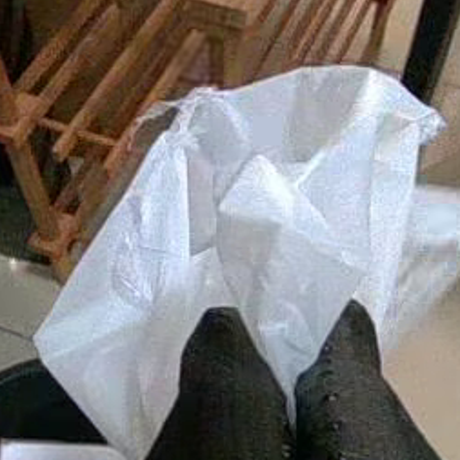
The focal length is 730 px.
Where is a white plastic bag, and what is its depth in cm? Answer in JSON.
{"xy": [279, 208], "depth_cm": 9.0}
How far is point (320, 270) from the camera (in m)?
0.08
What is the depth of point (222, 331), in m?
0.08
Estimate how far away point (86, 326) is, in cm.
12.4
